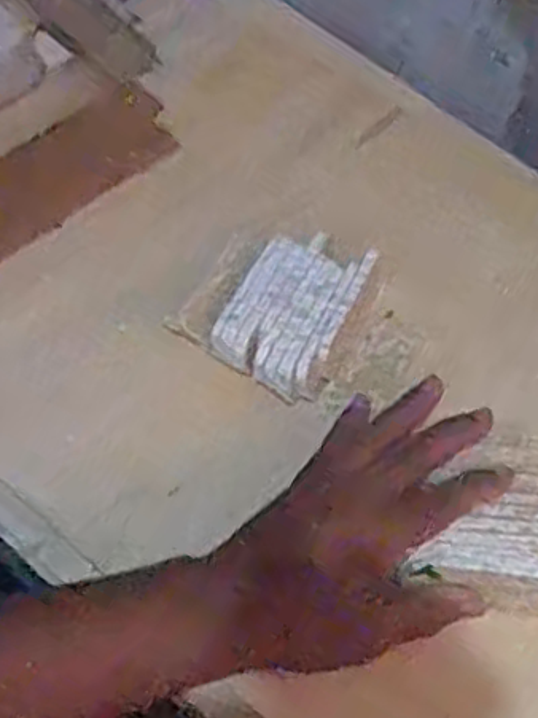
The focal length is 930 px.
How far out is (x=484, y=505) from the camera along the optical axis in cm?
47.8

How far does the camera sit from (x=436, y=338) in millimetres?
587

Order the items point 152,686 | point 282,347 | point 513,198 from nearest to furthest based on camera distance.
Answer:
point 152,686 → point 282,347 → point 513,198

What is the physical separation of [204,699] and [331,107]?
17.53 inches

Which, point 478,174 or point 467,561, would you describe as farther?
point 478,174

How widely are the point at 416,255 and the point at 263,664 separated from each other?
11.65 inches

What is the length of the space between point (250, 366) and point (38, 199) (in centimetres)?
18.7

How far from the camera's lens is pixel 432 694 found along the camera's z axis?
45.8 centimetres

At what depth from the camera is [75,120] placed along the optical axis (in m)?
0.578

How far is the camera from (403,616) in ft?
1.528

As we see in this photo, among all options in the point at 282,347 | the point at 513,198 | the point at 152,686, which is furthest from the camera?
the point at 513,198

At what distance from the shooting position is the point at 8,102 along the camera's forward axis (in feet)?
1.803

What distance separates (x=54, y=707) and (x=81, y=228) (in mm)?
356

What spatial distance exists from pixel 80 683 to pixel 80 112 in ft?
1.097

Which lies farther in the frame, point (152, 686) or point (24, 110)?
point (24, 110)

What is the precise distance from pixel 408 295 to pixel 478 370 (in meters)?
0.072

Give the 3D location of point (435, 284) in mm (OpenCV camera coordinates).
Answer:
(109, -49, 611)

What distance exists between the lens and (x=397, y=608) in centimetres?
46.7

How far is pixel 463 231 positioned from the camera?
0.633m

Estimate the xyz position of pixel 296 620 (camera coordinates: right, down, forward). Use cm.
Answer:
(1.4, 13.3, 46.5)

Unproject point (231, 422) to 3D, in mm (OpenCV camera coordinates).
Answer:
(-22, 38, 554)

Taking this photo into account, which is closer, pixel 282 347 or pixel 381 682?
pixel 381 682

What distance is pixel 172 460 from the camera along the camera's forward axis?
1.812 ft
